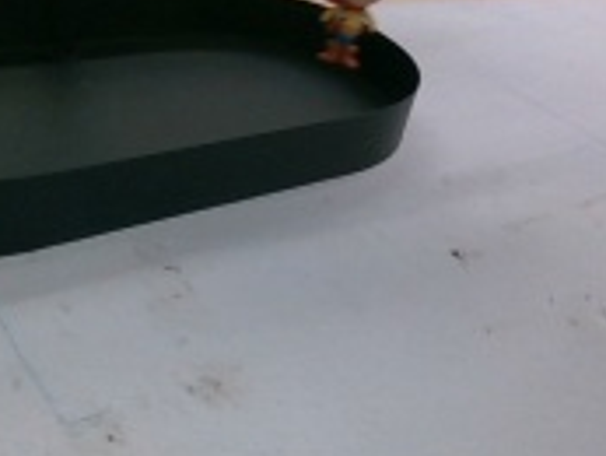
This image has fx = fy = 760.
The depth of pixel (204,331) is 24.0 cm.
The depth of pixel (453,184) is 35.9 cm.
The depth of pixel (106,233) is 27.2 cm.
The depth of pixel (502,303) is 28.7 cm.
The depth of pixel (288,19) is 43.2 cm.
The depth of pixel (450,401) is 23.8 cm.
